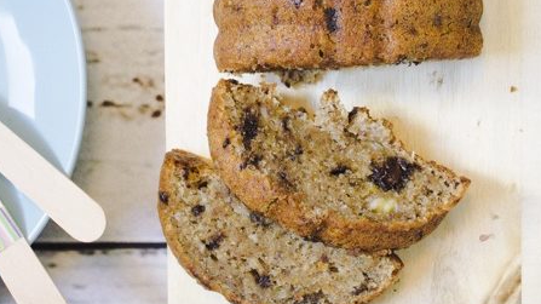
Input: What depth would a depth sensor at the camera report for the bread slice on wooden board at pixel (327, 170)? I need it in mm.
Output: Around 603 mm
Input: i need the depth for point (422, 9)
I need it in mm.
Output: Around 580 mm
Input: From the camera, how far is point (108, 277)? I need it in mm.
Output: Around 646 mm
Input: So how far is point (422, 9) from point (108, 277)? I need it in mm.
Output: Around 191 mm
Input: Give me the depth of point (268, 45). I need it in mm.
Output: Around 584 mm
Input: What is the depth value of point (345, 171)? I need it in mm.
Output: Around 603 mm
